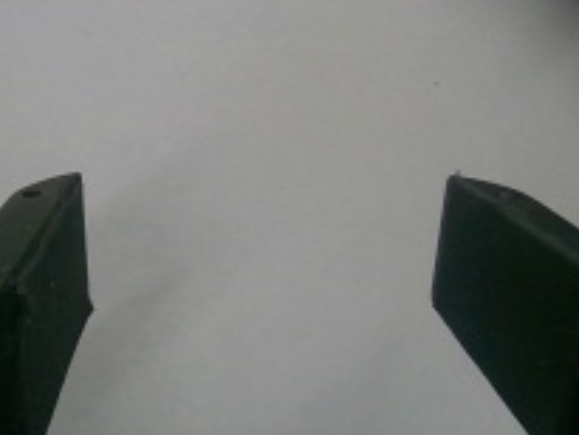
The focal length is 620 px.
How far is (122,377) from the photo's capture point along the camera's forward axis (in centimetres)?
14.3

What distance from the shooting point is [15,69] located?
165mm

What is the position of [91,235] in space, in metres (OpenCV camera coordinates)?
(-0.052, 0.005, 0.155)

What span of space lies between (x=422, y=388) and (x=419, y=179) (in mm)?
75

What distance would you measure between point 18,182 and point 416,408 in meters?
0.13

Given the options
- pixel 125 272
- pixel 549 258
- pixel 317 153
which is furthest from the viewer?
pixel 317 153

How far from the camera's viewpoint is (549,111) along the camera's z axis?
0.937 ft

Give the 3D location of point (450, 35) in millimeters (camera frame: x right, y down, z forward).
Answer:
(68, -79, 277)

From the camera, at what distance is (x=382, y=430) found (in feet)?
0.56

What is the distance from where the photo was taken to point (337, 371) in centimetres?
17.2

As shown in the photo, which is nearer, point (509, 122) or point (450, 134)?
point (450, 134)

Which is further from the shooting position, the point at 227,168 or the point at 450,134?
the point at 450,134

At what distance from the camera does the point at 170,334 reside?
154 millimetres

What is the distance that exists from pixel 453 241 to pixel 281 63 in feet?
0.43

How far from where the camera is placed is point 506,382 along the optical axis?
0.09m

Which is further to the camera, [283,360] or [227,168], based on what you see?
[227,168]

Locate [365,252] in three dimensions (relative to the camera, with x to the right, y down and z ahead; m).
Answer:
(0.023, 0.011, 0.197)

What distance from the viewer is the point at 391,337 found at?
0.19 metres

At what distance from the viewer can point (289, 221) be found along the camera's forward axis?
7.41 inches

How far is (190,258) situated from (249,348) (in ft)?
0.10

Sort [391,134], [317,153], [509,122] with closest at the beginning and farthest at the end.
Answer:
[317,153] → [391,134] → [509,122]

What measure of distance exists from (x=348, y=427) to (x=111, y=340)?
0.07 meters

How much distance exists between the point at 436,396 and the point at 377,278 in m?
0.04
